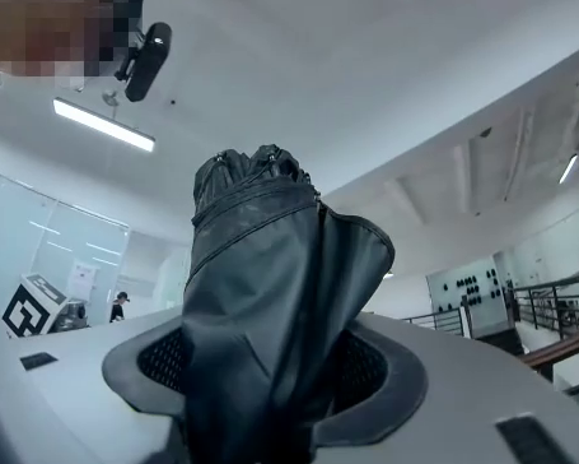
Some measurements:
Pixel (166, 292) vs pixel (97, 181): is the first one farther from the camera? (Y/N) Y
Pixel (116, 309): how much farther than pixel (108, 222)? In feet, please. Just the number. 1.0
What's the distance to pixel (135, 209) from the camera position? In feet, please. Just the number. 7.5
